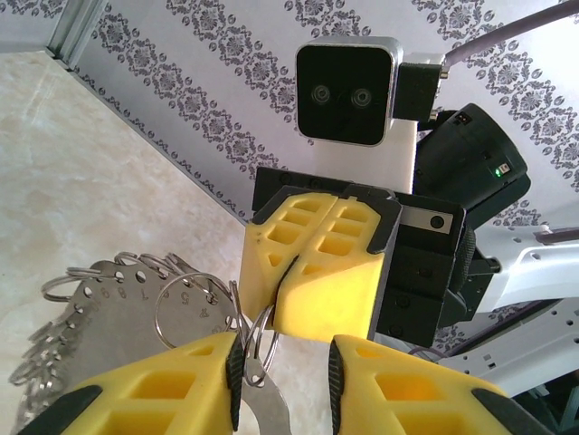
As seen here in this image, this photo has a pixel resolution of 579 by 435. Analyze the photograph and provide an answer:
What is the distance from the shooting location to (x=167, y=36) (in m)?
0.62

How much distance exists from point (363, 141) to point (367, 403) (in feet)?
0.40

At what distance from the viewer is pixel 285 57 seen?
606 millimetres

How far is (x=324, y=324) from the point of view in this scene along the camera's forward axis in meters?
0.11

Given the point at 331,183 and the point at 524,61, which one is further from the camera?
the point at 524,61

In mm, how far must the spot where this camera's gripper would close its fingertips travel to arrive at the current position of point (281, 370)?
418

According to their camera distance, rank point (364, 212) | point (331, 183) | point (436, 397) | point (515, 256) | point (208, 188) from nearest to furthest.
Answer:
point (436, 397) → point (364, 212) → point (331, 183) → point (515, 256) → point (208, 188)

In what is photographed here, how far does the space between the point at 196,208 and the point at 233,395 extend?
20.47 inches

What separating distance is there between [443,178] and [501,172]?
0.03m

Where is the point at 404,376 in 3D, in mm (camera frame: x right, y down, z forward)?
(25, 32, 72)

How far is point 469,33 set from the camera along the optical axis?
21.35 inches

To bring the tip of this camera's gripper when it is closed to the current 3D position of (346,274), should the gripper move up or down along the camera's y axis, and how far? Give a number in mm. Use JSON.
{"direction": "up", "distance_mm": 18}

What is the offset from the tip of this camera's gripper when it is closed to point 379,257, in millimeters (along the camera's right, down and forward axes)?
(30, -22, 21)

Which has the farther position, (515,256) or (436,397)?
(515,256)

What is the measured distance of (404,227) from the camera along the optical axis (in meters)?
0.17

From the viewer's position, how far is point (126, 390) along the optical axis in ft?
0.21

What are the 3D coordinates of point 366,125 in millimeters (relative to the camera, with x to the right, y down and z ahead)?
(36, -41, 155)

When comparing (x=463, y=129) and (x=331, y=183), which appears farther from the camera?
(x=463, y=129)

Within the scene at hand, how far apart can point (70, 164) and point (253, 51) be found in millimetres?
349

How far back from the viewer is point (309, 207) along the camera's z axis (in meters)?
0.15

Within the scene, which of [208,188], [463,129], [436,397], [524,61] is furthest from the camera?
[208,188]

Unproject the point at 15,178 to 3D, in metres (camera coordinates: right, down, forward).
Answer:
(-0.296, -0.047, 0.389)

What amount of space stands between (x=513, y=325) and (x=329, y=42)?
28.79 inches

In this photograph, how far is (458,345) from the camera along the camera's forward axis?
0.78m

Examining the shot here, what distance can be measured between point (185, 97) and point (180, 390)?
0.67 metres

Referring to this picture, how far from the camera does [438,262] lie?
0.16 m

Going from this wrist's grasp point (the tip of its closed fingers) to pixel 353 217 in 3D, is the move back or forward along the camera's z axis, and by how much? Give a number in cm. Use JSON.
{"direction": "forward", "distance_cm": 4.7}
